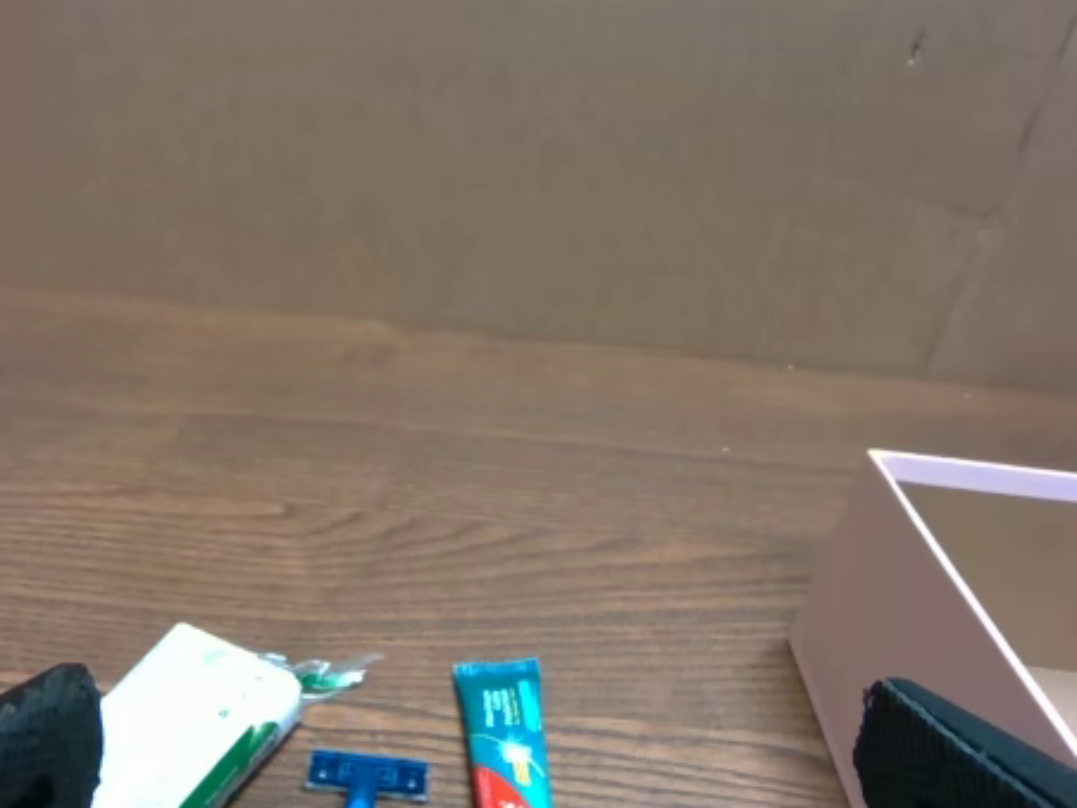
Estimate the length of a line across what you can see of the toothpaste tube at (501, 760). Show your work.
Actual size ≈ 2.6 cm
Edges: (473, 763), (547, 756)
Apparent size = √((547 - 473)² + (763 - 756)²) = 74 px
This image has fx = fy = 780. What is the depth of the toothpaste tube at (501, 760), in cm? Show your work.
Depth = focal length × actual size / apparent size = 780 × 2.6 / 74 = 27.4 cm
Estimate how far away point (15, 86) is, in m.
0.522
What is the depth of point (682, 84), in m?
0.521
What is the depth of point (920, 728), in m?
0.083
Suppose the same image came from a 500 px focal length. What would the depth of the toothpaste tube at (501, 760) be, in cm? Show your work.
Depth = focal length × actual size / apparent size = 500 × 2.6 / 74 = 17.6 cm
